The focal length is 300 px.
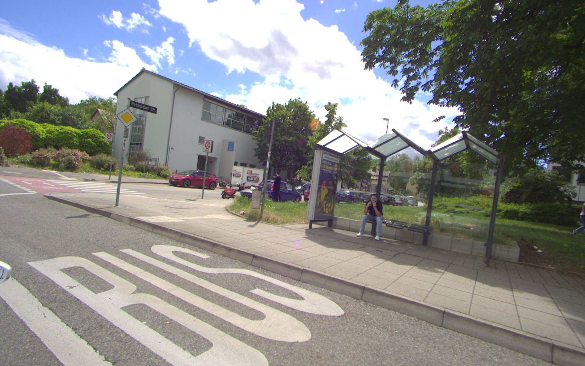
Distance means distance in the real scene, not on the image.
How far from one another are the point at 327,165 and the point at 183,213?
15.4 ft

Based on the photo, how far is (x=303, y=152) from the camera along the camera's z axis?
43764 mm

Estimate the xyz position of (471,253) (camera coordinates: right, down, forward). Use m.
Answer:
(4.68, 1.58, 7.92)

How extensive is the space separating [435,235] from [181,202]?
1008cm

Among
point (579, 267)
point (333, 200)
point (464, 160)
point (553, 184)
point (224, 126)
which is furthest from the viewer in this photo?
point (224, 126)

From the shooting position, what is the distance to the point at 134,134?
41.6 metres

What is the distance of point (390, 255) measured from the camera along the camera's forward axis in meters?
6.52

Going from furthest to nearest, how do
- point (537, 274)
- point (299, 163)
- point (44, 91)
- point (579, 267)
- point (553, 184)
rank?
1. point (44, 91)
2. point (299, 163)
3. point (553, 184)
4. point (579, 267)
5. point (537, 274)

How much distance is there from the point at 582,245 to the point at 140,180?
26.8 m

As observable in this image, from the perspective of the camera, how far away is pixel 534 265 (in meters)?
7.23

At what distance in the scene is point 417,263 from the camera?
6.06 m

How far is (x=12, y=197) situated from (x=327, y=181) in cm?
1037

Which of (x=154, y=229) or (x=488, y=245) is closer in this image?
(x=154, y=229)

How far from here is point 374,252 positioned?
6746mm

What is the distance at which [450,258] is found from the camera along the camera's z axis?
709 centimetres

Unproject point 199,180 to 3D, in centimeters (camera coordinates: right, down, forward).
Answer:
(-816, -90, 2600)

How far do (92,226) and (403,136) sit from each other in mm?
7520

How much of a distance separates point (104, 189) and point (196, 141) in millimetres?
24125

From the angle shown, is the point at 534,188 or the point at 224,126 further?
the point at 224,126

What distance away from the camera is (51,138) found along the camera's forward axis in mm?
30442

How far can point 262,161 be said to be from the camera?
149ft

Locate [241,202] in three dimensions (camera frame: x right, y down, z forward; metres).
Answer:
(-2.18, 0.44, 12.51)

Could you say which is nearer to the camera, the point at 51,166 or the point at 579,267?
the point at 579,267
